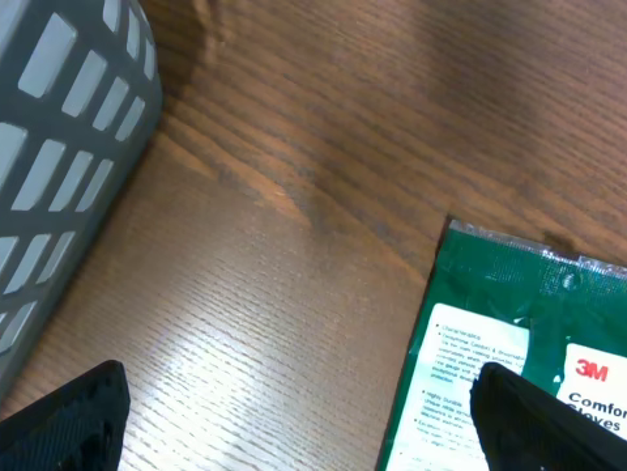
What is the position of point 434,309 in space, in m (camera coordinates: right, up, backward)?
(0.064, -0.039, -0.228)

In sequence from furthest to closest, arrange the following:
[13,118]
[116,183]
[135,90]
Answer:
[116,183] > [135,90] > [13,118]

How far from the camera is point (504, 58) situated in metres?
0.238

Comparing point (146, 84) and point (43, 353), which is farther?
point (43, 353)

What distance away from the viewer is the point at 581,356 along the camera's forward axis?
0.218m

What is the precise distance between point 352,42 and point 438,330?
16.5cm

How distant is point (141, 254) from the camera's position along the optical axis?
0.235m

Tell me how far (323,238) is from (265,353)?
71 millimetres

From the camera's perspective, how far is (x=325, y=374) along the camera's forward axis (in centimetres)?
23.3

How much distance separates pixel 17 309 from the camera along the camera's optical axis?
171 mm

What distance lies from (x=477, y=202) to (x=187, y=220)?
161 millimetres

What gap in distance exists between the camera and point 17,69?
0.352ft

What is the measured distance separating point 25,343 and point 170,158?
0.121 m

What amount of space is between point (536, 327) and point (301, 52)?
0.194 m

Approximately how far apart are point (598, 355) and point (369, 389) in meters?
0.117

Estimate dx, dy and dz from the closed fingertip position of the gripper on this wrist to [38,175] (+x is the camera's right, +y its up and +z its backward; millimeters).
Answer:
(-87, 54, -42)

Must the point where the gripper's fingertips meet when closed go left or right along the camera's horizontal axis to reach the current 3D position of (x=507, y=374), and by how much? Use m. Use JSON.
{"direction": "right", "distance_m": 0.043}

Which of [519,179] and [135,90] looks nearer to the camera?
[135,90]

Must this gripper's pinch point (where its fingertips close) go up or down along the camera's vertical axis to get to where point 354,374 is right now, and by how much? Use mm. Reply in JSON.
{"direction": "down", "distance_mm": 42}

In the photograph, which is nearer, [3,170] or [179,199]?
[3,170]

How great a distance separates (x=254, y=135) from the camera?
23.7cm

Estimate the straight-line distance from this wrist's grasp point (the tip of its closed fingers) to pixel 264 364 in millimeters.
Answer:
145

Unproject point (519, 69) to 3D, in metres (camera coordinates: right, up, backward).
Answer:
(0.114, 0.092, -0.238)

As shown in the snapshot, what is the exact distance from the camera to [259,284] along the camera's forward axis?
0.234 m

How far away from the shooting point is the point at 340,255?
0.771 ft

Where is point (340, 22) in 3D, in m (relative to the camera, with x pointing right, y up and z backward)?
(0.015, 0.120, -0.239)

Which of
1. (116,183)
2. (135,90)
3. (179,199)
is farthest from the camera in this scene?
(179,199)
